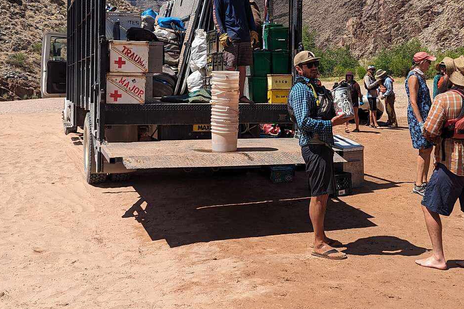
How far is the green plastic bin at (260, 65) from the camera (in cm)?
739.5
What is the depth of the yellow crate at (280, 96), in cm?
709.0
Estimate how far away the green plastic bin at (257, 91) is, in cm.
734.8
